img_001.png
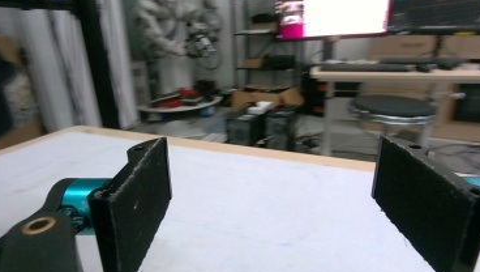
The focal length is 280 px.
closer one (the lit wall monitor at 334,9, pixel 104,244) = pixel 104,244
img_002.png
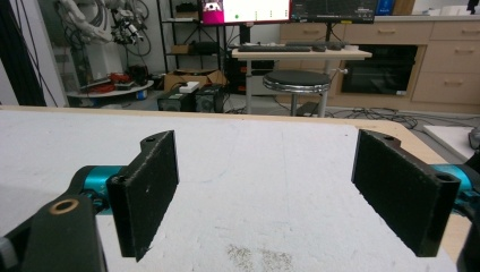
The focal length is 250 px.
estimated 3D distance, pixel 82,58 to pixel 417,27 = 3.47 m
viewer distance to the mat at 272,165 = 0.31 m
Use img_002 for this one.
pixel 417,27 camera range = 2.20 m
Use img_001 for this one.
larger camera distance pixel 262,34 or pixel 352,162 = pixel 262,34
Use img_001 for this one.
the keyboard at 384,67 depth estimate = 1.47 m
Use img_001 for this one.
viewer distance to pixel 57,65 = 1.81 m
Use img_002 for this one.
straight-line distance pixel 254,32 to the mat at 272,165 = 3.03 m
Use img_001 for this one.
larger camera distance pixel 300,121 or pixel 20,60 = pixel 300,121
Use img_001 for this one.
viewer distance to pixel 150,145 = 0.09 m
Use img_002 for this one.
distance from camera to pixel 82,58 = 2.81 m
